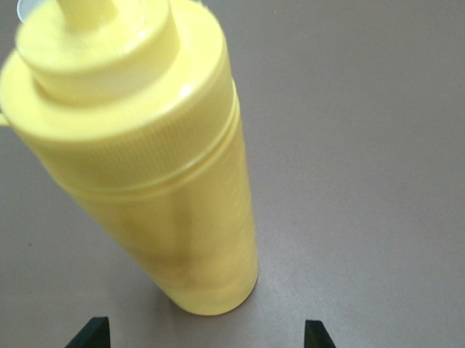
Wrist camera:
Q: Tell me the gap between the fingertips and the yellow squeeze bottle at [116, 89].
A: roughly 125 millimeters
